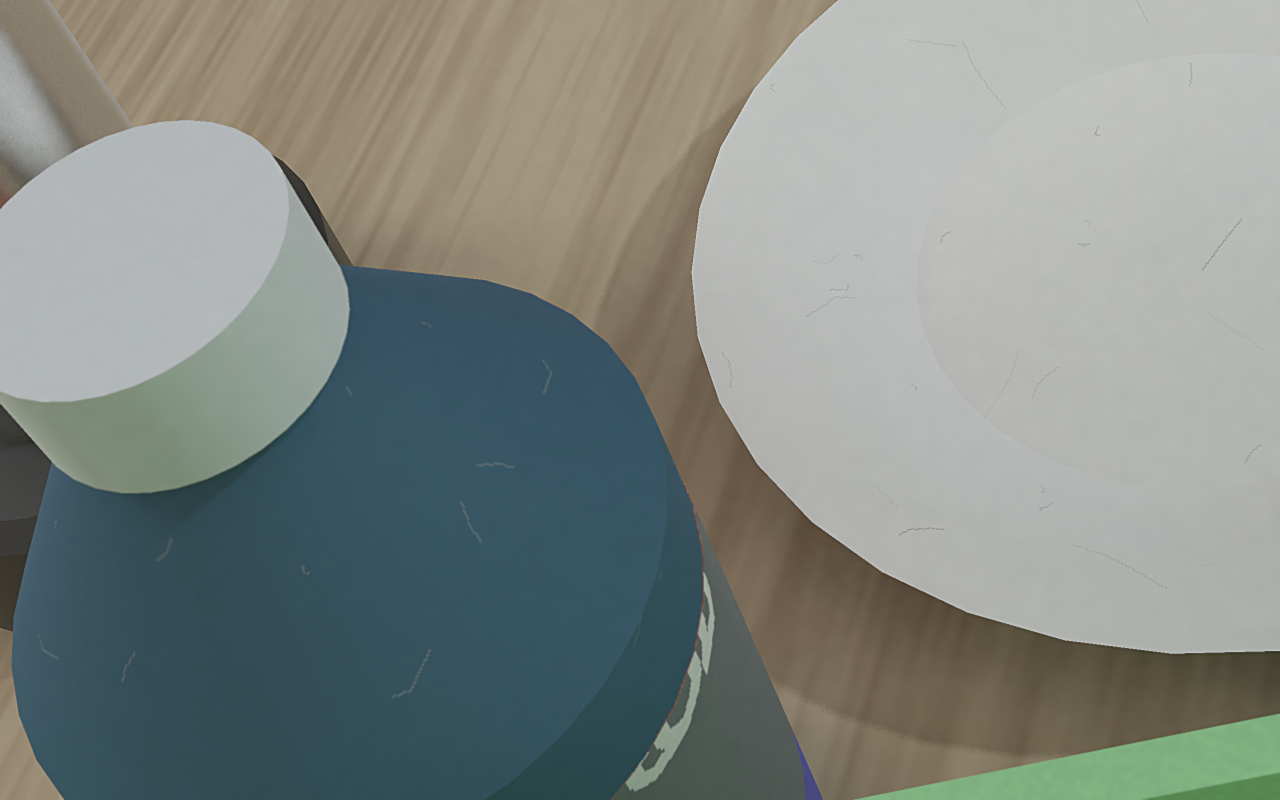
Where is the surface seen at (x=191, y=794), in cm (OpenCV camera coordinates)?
(-4.0, 3.5, 17.1)

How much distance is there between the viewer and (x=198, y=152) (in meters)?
0.162

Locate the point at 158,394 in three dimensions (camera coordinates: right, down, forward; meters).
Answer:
(-0.038, 0.000, 0.149)

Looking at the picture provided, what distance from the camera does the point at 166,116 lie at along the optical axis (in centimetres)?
40.7

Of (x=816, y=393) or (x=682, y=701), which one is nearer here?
(x=682, y=701)

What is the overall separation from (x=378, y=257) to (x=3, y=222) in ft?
0.663

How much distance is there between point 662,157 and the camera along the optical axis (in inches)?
14.21

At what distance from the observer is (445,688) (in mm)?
168

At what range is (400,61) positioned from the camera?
0.398 metres

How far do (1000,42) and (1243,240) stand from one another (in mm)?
60

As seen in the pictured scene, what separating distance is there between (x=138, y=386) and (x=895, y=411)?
0.563 feet

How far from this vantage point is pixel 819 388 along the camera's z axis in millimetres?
302

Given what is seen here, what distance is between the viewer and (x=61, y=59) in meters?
0.282

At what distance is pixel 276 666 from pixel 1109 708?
0.481 feet

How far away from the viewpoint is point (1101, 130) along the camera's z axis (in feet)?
1.086

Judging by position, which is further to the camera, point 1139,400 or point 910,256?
point 910,256

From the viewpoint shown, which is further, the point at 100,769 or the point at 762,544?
the point at 762,544
